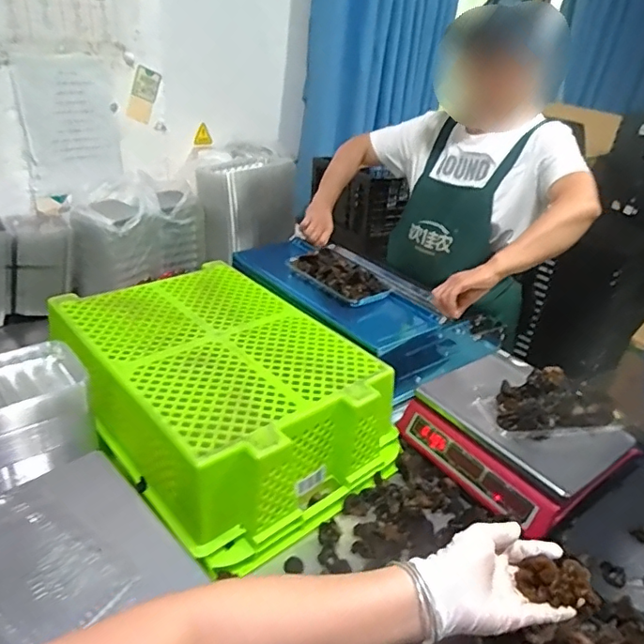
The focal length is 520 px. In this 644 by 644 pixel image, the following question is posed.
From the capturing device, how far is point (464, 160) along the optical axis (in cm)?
125.6

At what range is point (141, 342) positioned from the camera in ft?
2.732

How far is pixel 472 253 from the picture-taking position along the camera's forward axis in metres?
1.237

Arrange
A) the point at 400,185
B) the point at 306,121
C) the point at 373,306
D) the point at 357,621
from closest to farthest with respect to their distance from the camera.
1. the point at 357,621
2. the point at 373,306
3. the point at 400,185
4. the point at 306,121

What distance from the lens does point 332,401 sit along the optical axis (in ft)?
2.503

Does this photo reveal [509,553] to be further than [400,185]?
No

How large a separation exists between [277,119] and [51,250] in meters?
1.231

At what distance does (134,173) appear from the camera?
4.036ft

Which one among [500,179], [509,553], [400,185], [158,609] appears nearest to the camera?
[158,609]

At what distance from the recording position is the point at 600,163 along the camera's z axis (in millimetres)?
2520

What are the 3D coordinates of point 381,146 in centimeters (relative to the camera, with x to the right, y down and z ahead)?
(15.7, -46.2, 138.1)

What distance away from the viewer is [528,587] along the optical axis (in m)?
0.450

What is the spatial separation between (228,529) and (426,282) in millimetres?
811

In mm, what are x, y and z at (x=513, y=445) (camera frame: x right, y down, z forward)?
(288, 186, 789)

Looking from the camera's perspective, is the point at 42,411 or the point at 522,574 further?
the point at 42,411

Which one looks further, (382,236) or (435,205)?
(382,236)

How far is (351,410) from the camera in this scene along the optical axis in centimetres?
76.6

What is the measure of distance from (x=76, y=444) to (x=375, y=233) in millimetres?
1090

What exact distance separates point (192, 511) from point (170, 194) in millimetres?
792

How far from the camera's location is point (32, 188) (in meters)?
1.146

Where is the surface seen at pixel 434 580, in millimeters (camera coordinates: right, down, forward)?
(88, 203, 410)

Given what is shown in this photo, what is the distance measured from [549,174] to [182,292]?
2.596 ft

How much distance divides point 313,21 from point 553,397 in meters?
1.715
